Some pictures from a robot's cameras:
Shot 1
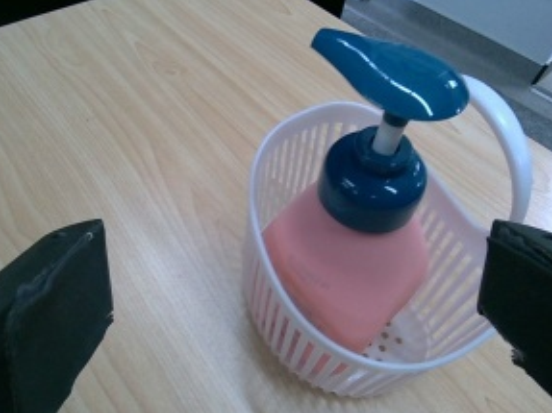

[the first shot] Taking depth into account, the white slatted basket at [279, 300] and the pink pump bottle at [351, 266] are 31 millimetres apart.
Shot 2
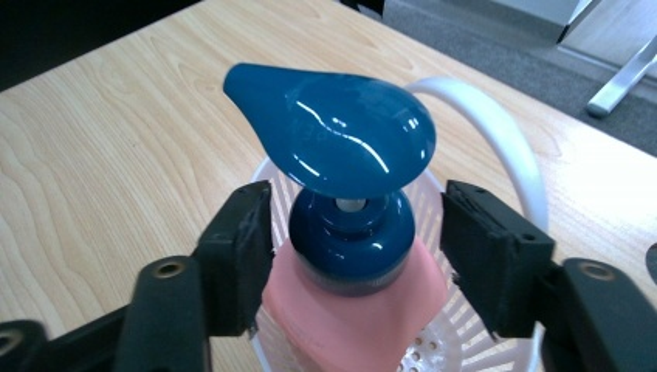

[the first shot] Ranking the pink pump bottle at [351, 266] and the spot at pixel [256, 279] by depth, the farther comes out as the spot at pixel [256, 279].
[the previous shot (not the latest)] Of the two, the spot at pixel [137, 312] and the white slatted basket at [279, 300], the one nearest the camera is the white slatted basket at [279, 300].
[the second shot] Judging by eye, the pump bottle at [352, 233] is 74 millimetres from the camera.
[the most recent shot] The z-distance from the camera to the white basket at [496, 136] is 100 millimetres.
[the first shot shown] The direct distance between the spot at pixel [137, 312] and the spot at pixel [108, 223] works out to 71 millimetres.
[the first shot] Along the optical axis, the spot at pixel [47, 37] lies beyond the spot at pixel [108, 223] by 126 millimetres.
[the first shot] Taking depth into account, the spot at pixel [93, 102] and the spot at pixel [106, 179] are 92 millimetres apart.
